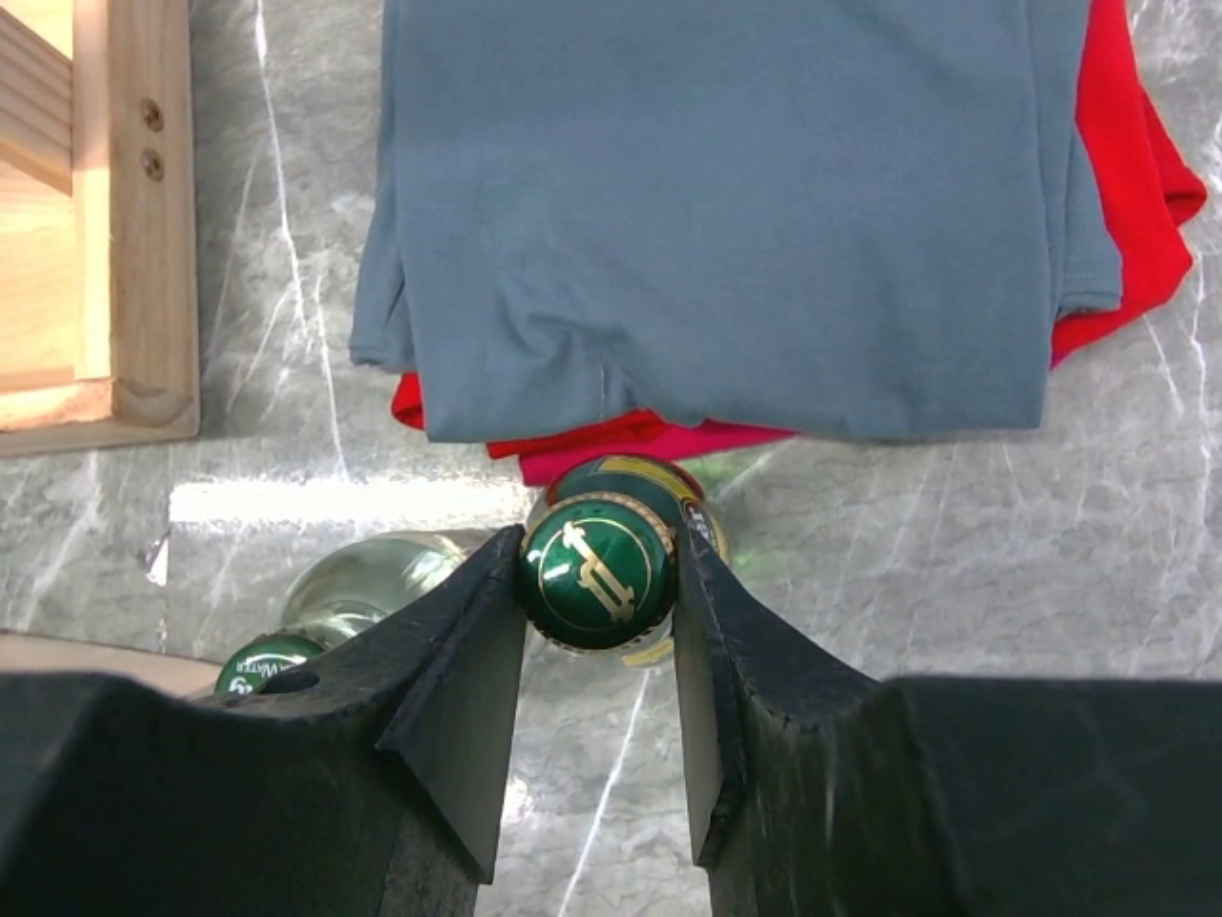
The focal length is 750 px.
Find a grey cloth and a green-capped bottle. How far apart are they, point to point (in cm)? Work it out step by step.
Grey cloth: at (791, 214), depth ≈ 26.5 cm
Green-capped bottle: at (600, 577), depth ≈ 13.1 cm
Gap across the image ≈ 12.4 cm
Depth gap = 26.5 - 13.1 = 13.4 cm
Distance = √(gap across the image² + depth gap²) = √(12.4² + 13.4²) = 18.3 cm
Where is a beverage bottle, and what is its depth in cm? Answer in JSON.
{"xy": [371, 577], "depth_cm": 18.9}
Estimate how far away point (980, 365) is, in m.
0.259
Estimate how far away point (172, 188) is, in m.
0.314
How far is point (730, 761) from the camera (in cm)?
7.0
